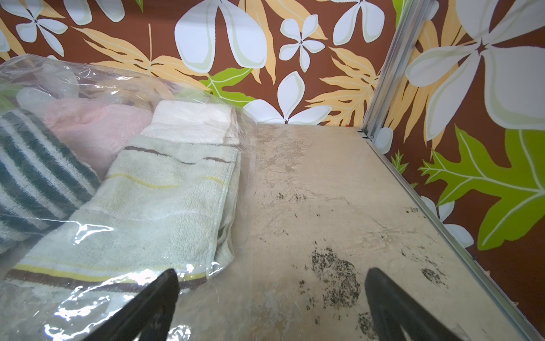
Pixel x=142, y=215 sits 7.9 inches from the camera.
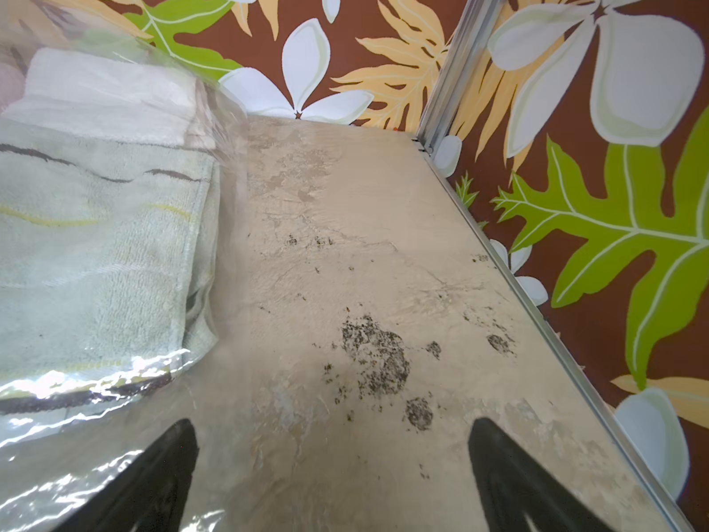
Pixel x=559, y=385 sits 9.5 inches from the camera.
